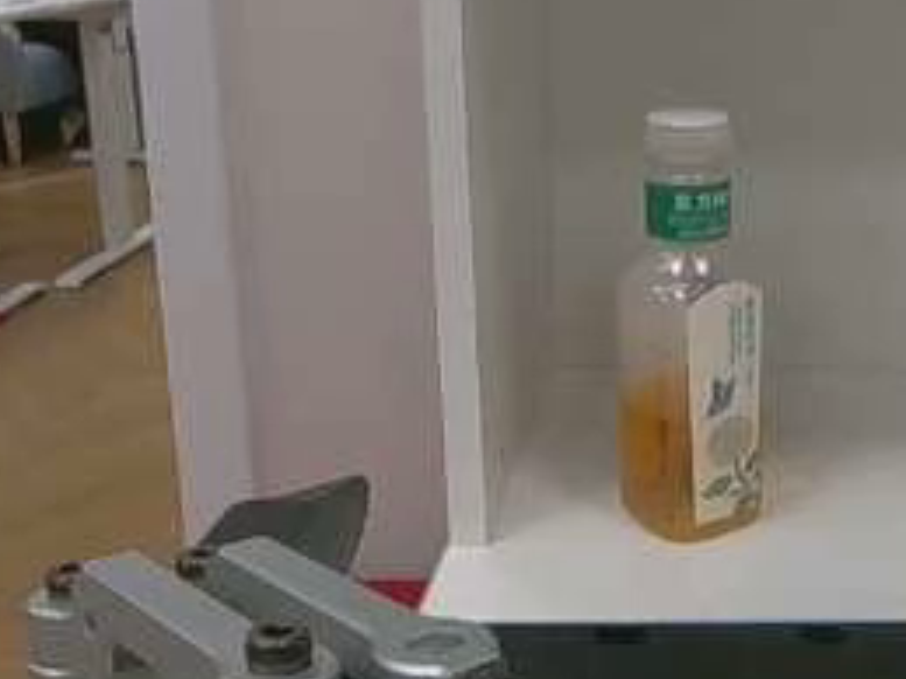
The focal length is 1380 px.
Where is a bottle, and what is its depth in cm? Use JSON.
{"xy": [690, 323], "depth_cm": 63.2}
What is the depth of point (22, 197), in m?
4.50
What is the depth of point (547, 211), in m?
0.86
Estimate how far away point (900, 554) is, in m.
0.65
